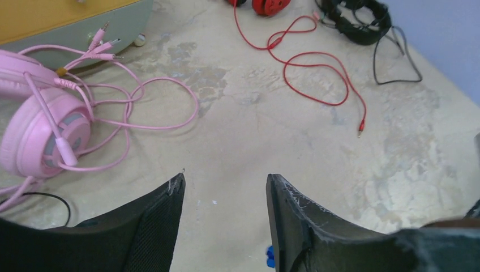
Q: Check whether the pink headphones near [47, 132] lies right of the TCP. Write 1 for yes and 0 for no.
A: 0
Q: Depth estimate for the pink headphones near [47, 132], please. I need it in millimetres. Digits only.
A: 244
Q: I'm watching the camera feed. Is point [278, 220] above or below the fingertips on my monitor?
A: below
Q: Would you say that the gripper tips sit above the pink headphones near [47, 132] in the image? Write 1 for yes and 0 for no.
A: 0
